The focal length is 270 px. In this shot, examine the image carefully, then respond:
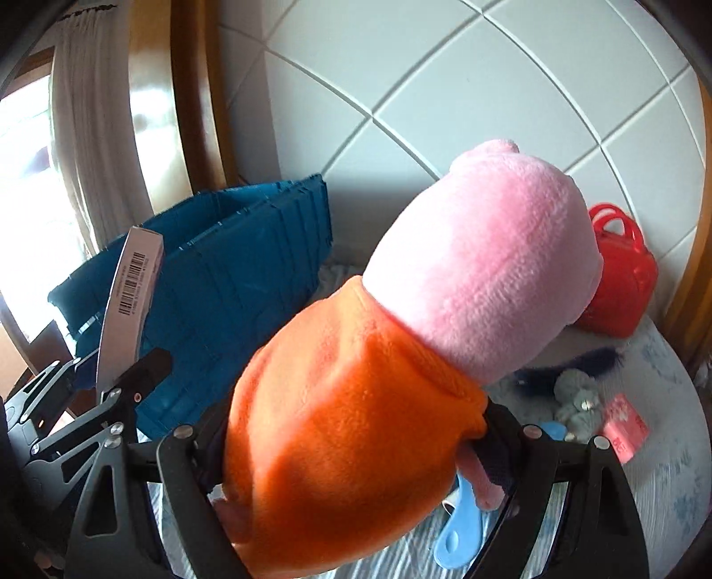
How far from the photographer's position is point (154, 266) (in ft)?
0.41

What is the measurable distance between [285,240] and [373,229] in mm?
358

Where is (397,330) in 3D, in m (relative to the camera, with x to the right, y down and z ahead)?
(0.012, 0.008, 0.077)

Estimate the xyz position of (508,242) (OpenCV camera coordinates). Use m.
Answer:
(0.043, -0.017, 0.067)

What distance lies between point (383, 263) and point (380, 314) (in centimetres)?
2.0

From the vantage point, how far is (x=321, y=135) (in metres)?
0.64

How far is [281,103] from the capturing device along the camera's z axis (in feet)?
1.97

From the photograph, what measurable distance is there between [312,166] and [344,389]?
75.9 centimetres

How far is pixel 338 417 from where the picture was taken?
0.214ft

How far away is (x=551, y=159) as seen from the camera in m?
0.47

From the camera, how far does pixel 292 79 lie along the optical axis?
54.9cm

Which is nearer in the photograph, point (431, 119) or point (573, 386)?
point (573, 386)

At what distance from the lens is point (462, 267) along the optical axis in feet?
0.24

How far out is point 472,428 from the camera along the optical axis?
2.90 inches

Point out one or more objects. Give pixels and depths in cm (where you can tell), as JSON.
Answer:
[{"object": "pig plush", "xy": [401, 356], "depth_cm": 7.3}, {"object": "red case", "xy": [623, 285]}, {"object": "medicine box", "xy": [129, 290], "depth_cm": 11.4}, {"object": "blue crate", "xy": [232, 285], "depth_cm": 34.9}, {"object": "grey plush", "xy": [574, 397], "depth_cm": 31.3}, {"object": "pink packet", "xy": [623, 428]}]

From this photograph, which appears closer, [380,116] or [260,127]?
[380,116]

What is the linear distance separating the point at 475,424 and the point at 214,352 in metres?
0.34

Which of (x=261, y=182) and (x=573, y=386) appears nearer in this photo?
(x=573, y=386)
